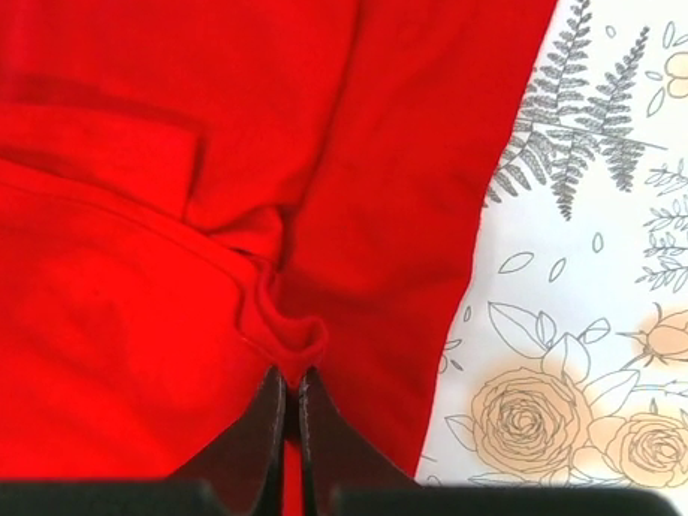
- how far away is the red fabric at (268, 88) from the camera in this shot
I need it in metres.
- 0.215 metres
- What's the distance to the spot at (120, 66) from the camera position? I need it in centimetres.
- 22.8 centimetres
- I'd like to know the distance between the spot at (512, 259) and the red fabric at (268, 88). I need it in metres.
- 0.105 metres
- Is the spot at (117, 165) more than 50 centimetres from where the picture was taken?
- no
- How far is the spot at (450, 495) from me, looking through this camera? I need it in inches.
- 1.3 inches
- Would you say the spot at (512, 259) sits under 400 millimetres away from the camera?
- yes
